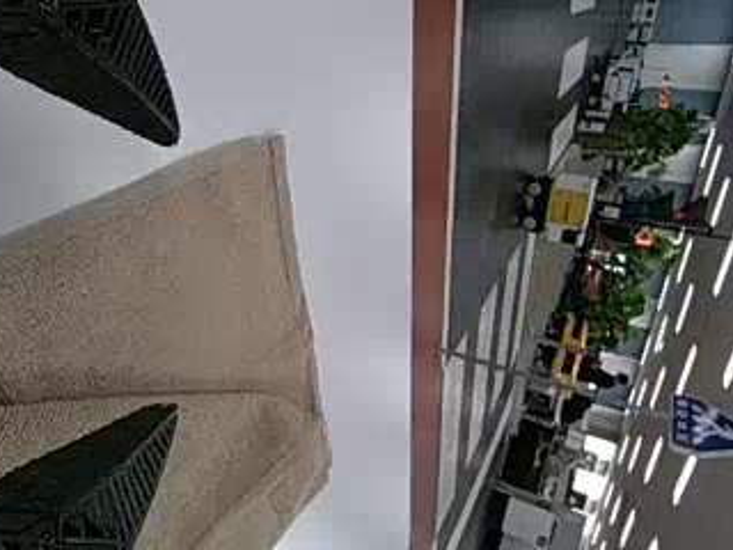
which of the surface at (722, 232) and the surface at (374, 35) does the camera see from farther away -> The surface at (722, 232).
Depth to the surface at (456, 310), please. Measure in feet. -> Approximately 13.3 ft.
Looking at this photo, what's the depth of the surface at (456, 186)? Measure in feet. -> Approximately 11.1 ft.
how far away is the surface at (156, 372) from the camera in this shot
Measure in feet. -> Approximately 0.9 ft.
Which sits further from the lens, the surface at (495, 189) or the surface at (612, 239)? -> The surface at (612, 239).
